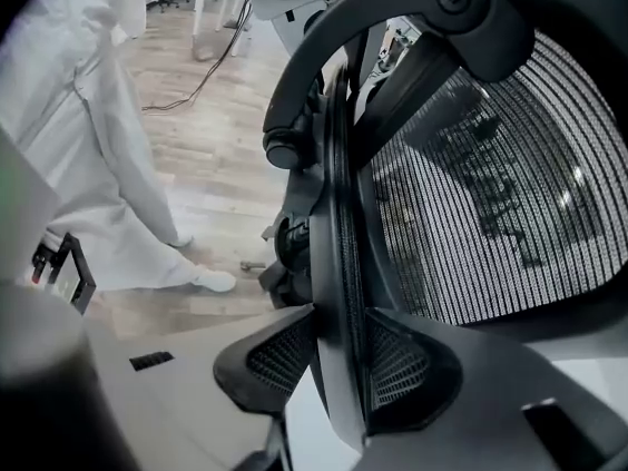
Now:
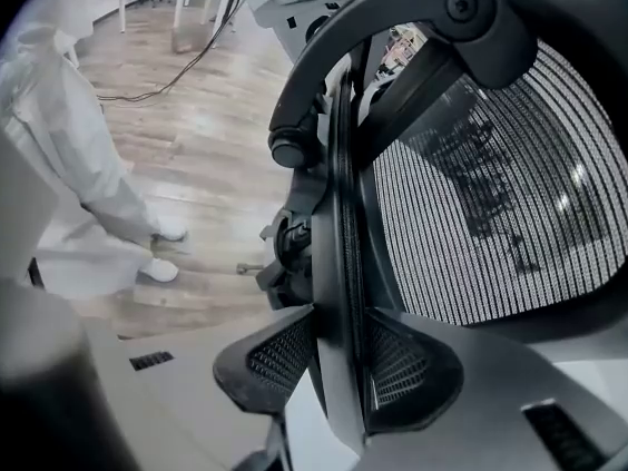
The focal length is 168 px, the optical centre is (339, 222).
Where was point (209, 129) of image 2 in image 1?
[249, 142]
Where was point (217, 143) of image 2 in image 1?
[258, 155]
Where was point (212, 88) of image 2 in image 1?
[242, 99]
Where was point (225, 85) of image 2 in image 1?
[255, 96]
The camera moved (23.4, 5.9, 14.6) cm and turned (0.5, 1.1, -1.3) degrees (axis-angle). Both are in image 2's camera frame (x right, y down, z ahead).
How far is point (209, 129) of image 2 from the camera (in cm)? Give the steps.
Same point in image 1: (249, 142)
Lens distortion: too large to triangulate
Estimated depth ~ 89.5 cm
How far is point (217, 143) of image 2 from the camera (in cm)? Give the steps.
Same point in image 1: (258, 155)
Lens distortion: too large to triangulate
Estimated depth ~ 91.2 cm
